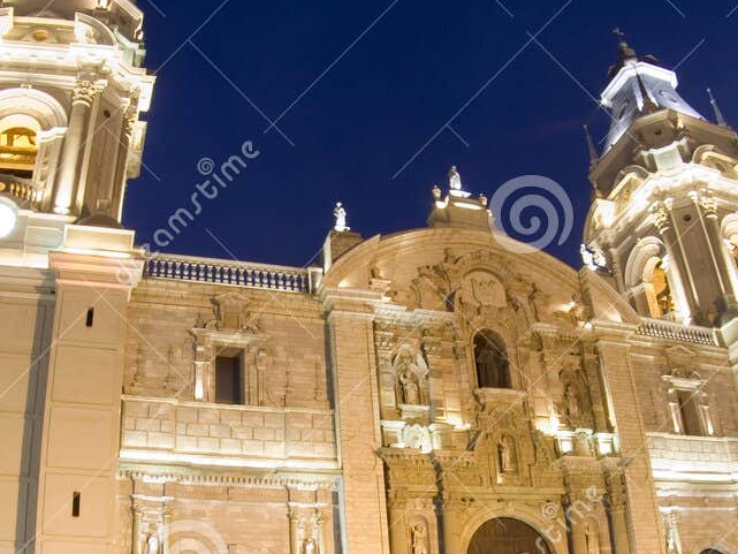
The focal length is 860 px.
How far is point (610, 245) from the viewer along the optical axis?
125 ft

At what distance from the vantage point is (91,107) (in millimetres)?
27562

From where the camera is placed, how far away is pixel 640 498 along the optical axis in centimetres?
2510

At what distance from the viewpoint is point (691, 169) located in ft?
115

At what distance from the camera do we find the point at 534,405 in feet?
84.6

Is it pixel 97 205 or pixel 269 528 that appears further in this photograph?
pixel 97 205

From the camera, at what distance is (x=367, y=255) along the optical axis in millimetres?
25976

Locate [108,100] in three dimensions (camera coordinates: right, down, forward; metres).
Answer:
(-8.22, -5.39, 28.20)

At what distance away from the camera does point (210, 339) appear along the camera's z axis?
23.4 metres

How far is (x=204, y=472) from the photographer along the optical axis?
21.4m

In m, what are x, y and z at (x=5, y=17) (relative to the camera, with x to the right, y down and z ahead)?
(-11.58, -8.03, 28.82)

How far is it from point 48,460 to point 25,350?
10.7ft

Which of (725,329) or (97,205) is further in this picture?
(725,329)

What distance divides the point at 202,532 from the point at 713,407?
17902mm

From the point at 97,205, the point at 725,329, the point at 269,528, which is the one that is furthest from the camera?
the point at 725,329

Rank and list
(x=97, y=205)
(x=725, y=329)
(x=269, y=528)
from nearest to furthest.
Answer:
(x=269, y=528) < (x=97, y=205) < (x=725, y=329)

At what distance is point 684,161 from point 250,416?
71.6ft

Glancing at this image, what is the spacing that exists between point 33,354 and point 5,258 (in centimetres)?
298

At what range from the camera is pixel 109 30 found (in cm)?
2968

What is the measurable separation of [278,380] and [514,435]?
710 centimetres

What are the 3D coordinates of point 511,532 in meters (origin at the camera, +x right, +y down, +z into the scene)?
(4.08, 7.32, 23.77)

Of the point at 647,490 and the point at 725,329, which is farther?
the point at 725,329

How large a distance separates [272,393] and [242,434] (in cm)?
170
